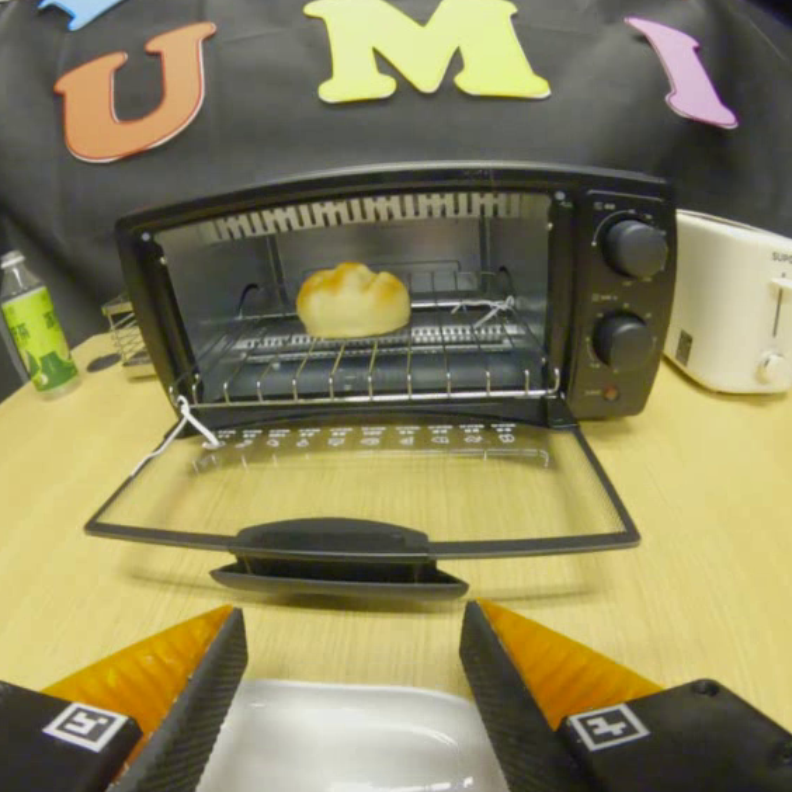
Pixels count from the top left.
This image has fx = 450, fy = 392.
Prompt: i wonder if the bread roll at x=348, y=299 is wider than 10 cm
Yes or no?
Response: No.

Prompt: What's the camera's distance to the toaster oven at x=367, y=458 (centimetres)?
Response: 28.2 cm.

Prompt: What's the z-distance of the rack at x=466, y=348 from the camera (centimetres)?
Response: 33.2 cm.

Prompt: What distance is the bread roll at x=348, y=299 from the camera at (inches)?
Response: 10.4 in.

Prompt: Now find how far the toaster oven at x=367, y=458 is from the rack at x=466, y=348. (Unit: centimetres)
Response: 12.9 cm.

